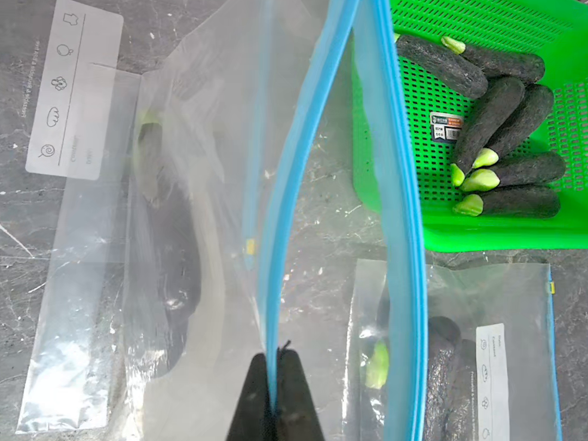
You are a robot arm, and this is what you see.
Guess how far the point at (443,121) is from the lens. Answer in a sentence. From the lens, the point at (443,121) is about 44.8 centimeters away.
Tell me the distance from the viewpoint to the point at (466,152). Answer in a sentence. The distance from the camera to the point at (466,152) is 42.4 centimeters.
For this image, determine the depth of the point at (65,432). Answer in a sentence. Measured from the camera, the point at (65,432) is 28.2 centimeters away.
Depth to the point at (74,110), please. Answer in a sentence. The distance between the lens and the point at (74,110) is 28.4 centimeters.
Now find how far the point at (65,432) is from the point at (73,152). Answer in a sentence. Measured in 3D, the distance from the point at (73,152) to the point at (65,432) is 19.9 centimeters.
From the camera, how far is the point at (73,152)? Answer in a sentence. In this image, the depth of the point at (73,152) is roughly 28.4 centimeters.
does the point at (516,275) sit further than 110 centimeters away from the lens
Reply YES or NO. NO.
